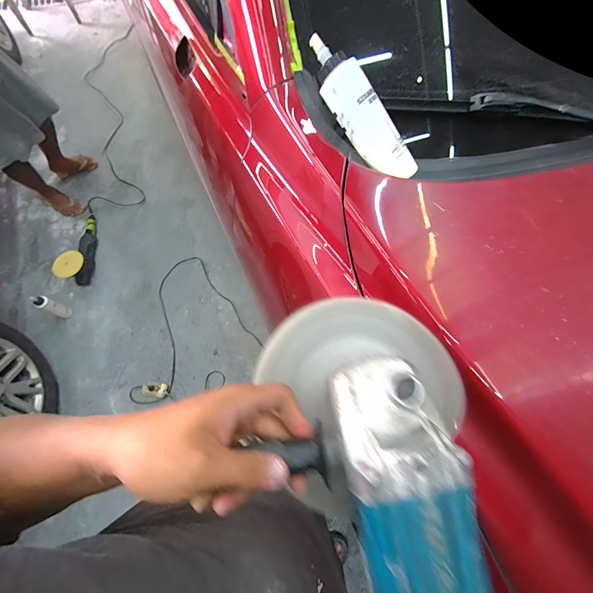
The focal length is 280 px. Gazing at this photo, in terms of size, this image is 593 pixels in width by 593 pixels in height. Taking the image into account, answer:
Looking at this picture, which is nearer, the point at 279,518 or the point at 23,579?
the point at 23,579

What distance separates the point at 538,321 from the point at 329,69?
40.6 centimetres

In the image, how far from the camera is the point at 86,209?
158.7 cm

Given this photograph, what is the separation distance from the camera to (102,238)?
1.521 meters

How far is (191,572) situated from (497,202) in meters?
0.518

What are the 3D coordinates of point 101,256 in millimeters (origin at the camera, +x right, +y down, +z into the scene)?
(-1034, -213, 1488)

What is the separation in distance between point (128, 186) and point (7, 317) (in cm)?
94.2

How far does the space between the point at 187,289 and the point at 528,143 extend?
1.422 meters

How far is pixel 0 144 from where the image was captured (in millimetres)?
1147

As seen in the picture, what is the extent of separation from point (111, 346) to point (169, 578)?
1398mm

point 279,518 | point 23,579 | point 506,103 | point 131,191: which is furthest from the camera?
point 131,191

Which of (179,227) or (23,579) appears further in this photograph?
(179,227)

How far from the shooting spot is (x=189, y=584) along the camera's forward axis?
212 millimetres

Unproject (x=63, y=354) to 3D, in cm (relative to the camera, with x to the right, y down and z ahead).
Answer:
(-112.9, 28.3, 136.2)

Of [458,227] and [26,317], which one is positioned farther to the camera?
[26,317]

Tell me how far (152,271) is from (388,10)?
1.429 metres

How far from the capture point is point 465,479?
19.5cm

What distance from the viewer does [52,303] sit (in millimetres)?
1290

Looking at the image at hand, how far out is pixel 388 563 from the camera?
0.618 ft

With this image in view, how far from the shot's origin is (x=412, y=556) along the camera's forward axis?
0.599 feet

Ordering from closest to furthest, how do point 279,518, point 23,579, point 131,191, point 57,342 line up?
point 23,579, point 279,518, point 57,342, point 131,191

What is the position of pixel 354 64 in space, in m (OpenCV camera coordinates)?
(0.072, -0.288, 0.349)

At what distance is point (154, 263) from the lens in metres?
1.503
